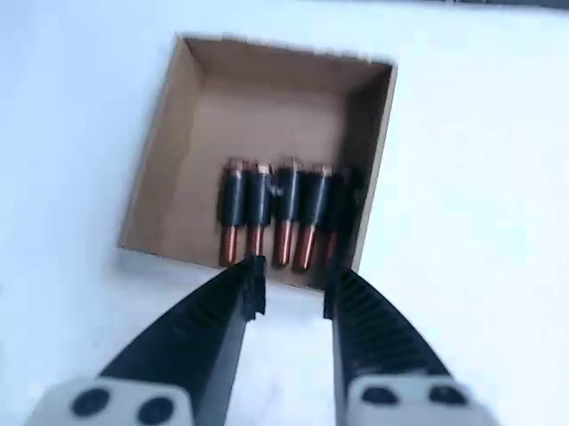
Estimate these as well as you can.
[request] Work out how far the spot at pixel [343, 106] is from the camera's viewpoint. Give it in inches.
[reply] Depth: 12.4 inches.
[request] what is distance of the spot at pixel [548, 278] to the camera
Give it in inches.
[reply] 10.8 inches.
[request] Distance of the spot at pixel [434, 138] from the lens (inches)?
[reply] Roughly 11.9 inches from the viewpoint.
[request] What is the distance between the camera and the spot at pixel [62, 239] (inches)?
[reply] Approximately 12.6 inches.
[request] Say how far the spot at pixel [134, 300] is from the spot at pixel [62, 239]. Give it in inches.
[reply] I get 3.2 inches.
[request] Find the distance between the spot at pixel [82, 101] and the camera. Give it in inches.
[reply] Its depth is about 13.6 inches.
